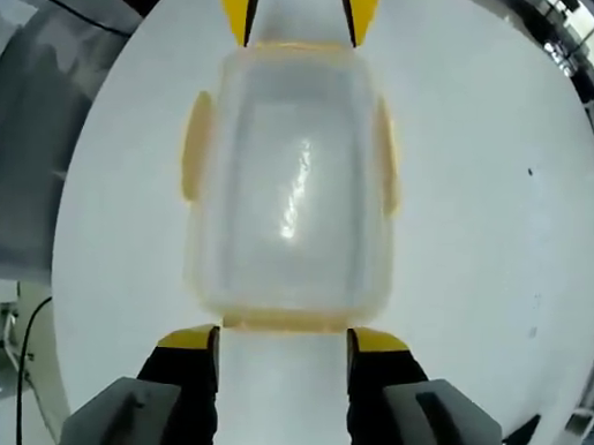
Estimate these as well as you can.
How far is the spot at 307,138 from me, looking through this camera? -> 20 centimetres.
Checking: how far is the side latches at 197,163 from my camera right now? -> 19 centimetres.
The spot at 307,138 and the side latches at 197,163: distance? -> 10 centimetres.
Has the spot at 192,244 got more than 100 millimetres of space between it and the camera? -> Yep.
